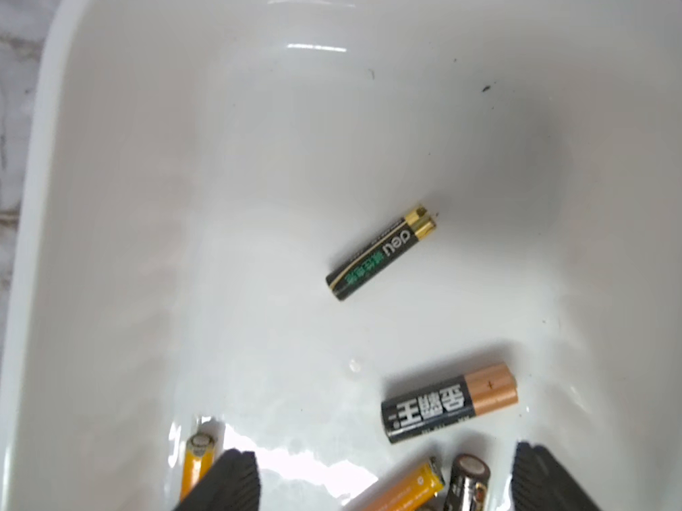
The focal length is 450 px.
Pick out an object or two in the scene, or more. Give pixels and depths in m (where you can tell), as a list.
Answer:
- black-and-copper battery [449, 402]: 0.166 m
- lone orange battery [196, 458]
- plain orange battery [390, 505]: 0.176 m

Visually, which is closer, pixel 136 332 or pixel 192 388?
pixel 136 332

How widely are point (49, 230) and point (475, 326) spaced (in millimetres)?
134

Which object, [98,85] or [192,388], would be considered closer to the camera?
[98,85]

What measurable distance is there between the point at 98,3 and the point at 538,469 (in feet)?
0.427

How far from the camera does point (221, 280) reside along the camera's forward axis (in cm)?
17.7

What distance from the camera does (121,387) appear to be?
0.159m

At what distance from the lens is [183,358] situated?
18.1cm

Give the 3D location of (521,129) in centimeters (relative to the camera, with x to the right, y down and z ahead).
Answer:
(6.6, -4.3, 15.7)

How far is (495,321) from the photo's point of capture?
0.168m

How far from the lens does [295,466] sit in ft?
0.603

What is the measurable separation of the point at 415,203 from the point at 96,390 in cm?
11.5

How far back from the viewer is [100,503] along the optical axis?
0.162 m

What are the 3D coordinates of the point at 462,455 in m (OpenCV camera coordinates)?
(0.047, 0.069, 0.174)

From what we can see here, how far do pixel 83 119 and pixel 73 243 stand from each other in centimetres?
2.9

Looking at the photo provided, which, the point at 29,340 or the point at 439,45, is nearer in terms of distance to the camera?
the point at 29,340

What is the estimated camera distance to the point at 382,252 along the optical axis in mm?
163

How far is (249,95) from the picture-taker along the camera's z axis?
16.7 centimetres
